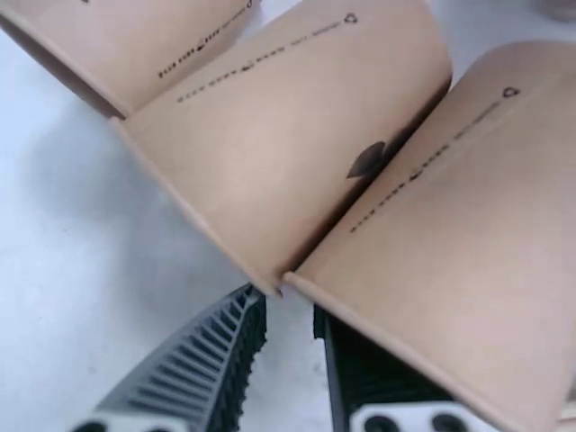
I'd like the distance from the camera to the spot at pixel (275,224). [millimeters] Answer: 137 mm
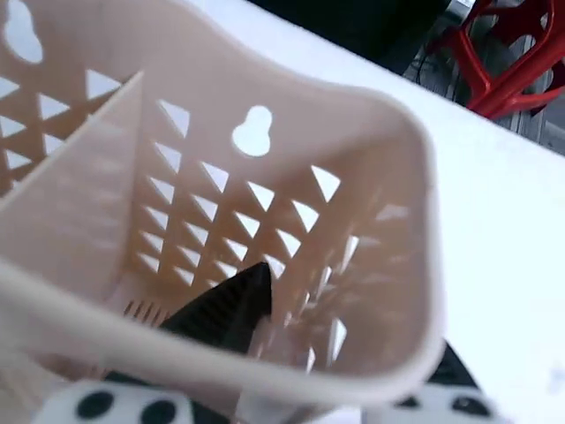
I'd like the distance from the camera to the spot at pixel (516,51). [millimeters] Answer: 1176 mm
